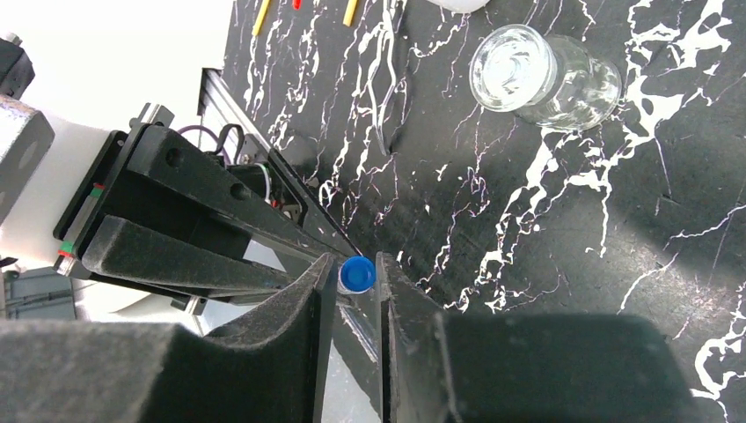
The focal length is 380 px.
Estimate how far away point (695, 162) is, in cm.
19.4
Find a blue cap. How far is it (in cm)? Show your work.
Location: (358, 273)
Endpoints: (358, 256), (358, 293)
Apparent span = 293 - 256 = 37 px
Actual span ≈ 1.2 cm
Distance from the camera = focal length × actual span / apparent span = 380 × 1.2 / 37 = 12.3 cm
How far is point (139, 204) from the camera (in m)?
0.160
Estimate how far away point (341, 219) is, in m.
0.430
